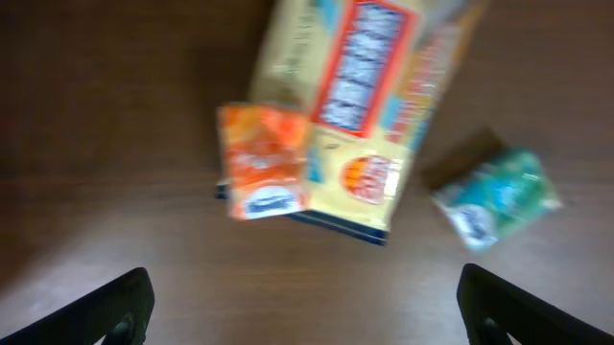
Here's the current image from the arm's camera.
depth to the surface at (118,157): 9.5 inches
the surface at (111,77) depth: 8.9 inches
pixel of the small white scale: no small white scale in this image
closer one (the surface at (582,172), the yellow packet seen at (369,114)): the yellow packet seen at (369,114)
